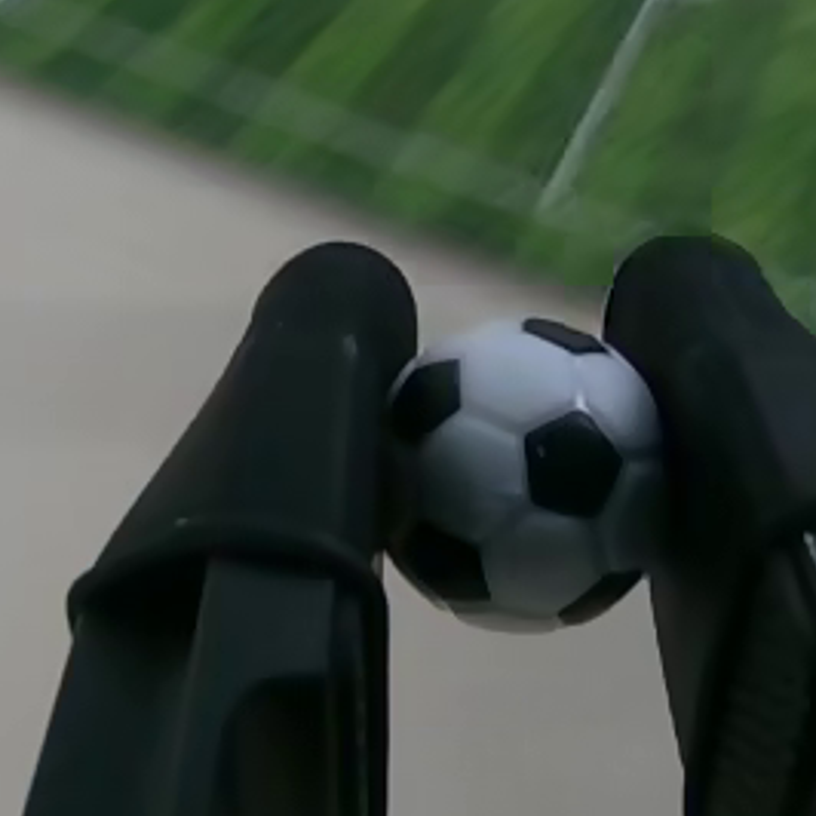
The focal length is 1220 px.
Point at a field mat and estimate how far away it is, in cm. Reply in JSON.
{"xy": [786, 53], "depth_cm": 22.3}
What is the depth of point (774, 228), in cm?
19.2
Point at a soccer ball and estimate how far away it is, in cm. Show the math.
Location: (526, 470)
Edges: (526, 323), (526, 630)
Apparent size = 630 - 323 = 307 px
Physical size ≈ 2.1 cm
Distance = focal length · physical size / apparent size = 1220 · 2.1 / 307 = 8.3 cm
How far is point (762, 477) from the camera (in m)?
0.068
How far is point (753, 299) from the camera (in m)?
0.084
